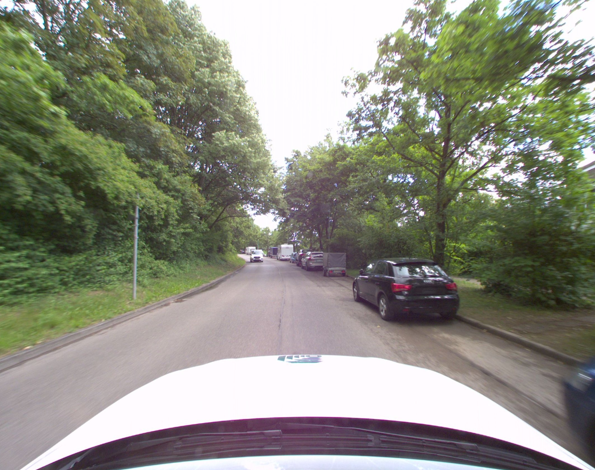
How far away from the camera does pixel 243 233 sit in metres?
40.1

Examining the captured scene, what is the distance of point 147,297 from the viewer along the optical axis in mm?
8151

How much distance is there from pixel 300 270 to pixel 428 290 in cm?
1782

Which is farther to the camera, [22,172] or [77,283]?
[77,283]

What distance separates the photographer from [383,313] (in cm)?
623

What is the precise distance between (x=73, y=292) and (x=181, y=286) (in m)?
4.38

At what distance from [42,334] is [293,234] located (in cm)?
5362

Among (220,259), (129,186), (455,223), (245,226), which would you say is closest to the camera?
(129,186)

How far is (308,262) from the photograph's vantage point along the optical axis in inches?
896

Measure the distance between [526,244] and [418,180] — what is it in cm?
349

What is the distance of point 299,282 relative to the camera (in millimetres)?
14174

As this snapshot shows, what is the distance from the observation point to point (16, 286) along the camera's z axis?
5449 mm

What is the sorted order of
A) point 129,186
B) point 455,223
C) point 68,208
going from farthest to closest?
point 455,223 > point 129,186 > point 68,208

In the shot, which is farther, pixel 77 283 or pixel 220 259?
pixel 220 259

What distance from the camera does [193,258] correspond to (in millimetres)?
17716

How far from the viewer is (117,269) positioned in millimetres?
8751

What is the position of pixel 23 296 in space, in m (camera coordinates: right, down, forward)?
(-5.67, 1.26, 5.49)

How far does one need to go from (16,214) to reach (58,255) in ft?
7.06

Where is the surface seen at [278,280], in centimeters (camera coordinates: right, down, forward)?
(-108, 259, 1516)

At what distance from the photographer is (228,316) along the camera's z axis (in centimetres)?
670

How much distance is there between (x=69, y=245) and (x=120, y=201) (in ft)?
6.49

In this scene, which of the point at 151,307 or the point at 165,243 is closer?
the point at 151,307

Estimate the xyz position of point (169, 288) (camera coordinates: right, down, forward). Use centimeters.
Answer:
(-466, 195, 972)
